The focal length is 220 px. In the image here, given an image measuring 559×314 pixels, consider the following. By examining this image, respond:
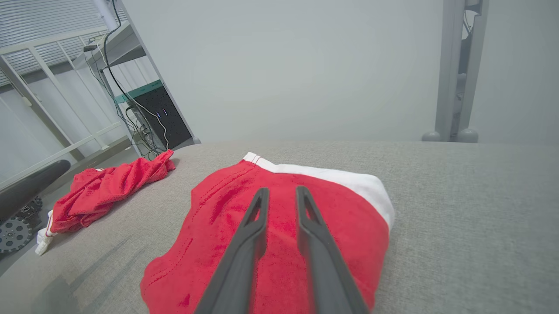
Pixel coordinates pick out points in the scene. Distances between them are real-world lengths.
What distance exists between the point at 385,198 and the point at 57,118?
2.66m

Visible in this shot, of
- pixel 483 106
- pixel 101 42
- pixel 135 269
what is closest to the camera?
pixel 135 269

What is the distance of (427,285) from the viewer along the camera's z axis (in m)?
0.13

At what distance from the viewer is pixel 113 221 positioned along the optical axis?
0.33 m

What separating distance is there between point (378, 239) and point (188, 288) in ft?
0.41

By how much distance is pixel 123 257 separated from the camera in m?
0.25

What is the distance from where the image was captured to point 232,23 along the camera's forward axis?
24.47 inches

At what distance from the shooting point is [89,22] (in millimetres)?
1933

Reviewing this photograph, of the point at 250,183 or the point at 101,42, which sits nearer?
the point at 250,183

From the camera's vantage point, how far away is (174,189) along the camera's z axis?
0.36 meters

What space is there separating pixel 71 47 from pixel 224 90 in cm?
213.4

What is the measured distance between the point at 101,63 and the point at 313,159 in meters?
1.57

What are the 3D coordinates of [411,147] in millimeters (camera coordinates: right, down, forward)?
(175, -35, 280)

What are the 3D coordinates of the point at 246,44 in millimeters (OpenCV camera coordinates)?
(-95, -388, 638)

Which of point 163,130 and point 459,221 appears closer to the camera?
point 459,221

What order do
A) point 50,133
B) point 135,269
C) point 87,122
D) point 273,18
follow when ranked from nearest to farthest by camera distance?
point 135,269, point 273,18, point 50,133, point 87,122

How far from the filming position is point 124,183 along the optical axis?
0.39m

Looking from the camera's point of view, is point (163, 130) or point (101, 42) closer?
point (101, 42)

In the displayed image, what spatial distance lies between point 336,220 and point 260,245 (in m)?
0.07

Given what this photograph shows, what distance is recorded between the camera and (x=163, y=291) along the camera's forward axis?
0.477ft

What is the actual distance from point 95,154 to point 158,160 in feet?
7.43

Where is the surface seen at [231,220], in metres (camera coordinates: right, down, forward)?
(-0.036, 0.035, 0.164)

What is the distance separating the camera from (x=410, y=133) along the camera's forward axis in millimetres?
546
